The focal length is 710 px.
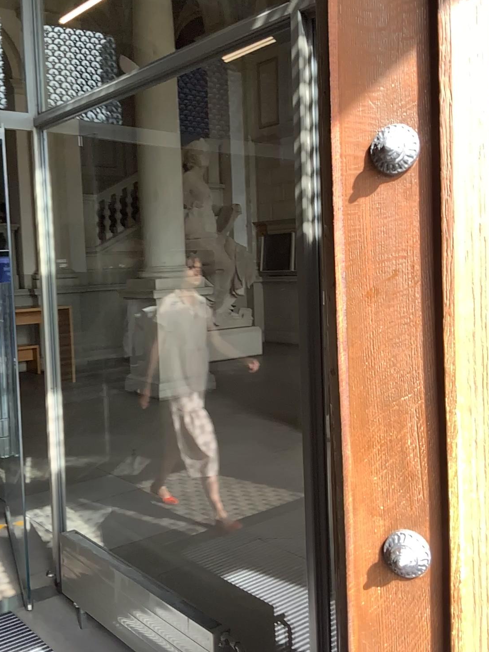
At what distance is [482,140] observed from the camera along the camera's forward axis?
845mm

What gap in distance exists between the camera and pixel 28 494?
5034 mm

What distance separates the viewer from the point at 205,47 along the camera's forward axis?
2.32m

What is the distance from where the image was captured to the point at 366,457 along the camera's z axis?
947mm

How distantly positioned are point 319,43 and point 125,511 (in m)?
4.08

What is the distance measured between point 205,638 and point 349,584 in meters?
1.70

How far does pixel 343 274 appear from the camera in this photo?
93cm

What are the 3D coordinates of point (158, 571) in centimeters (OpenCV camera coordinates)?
(-36, 102, 302)

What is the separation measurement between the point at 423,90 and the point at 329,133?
0.14 metres

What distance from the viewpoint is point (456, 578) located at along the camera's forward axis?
0.90 metres

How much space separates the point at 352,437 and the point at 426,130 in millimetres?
408

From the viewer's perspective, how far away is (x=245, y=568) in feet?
12.5

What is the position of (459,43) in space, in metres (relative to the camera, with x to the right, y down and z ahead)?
(0.26, -0.34, 0.83)

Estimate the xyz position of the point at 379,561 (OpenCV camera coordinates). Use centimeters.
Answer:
(18, 31, 96)

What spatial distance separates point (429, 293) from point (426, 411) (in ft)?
0.49

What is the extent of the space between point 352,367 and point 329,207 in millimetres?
221

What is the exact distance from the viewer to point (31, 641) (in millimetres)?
3153

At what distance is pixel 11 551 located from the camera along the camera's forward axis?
13.5 ft
